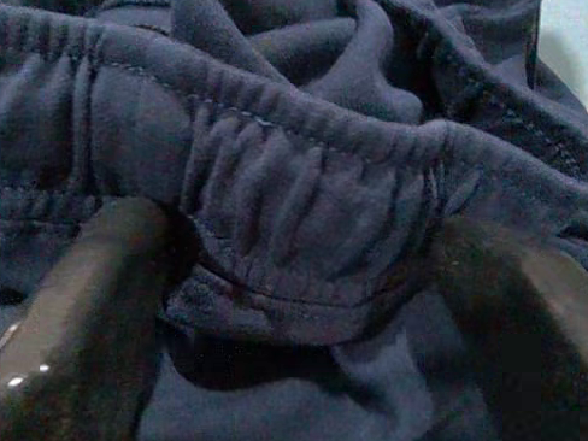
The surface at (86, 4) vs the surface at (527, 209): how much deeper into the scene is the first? 29 mm
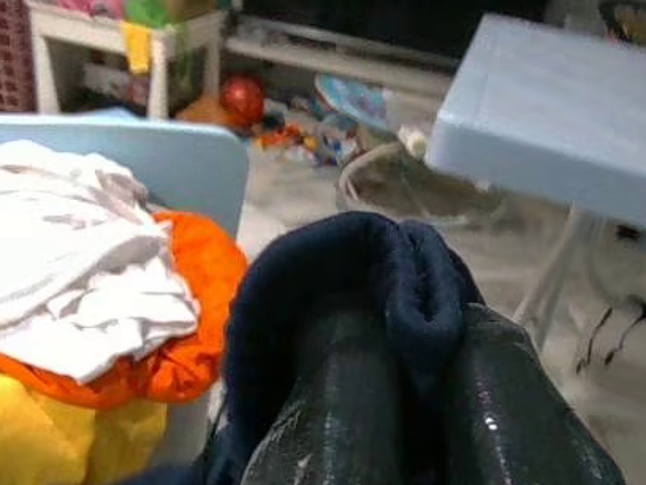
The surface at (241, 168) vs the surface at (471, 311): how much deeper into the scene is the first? 627 mm
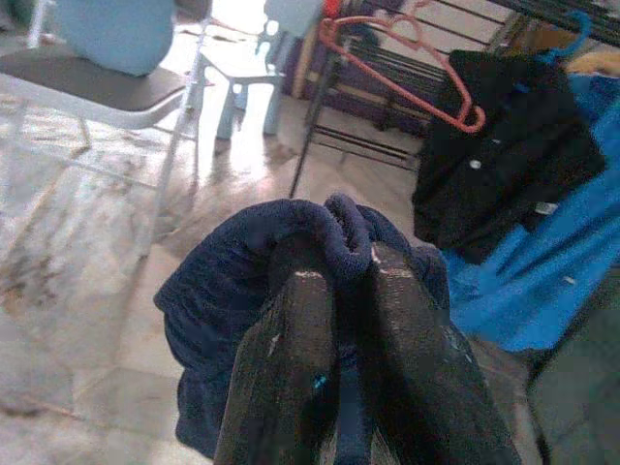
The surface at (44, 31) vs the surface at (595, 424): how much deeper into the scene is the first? 202 mm
